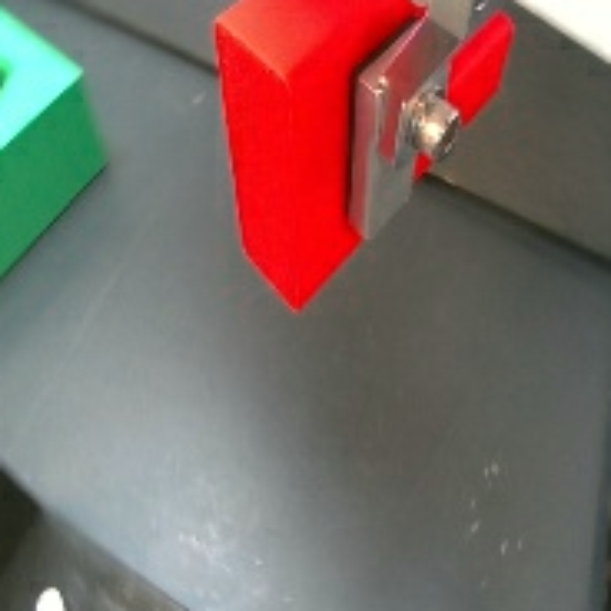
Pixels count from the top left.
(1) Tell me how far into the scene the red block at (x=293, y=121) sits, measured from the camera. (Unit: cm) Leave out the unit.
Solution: 10.3
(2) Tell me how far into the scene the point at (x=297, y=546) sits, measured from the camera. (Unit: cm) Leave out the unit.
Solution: 21.9
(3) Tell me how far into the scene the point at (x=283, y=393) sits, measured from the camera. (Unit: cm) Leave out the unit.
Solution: 24.6
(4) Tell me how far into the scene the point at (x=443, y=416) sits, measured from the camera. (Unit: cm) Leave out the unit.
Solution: 24.3
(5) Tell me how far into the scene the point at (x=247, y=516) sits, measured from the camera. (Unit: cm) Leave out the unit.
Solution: 22.3
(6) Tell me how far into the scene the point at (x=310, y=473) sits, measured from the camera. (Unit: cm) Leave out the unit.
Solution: 23.1
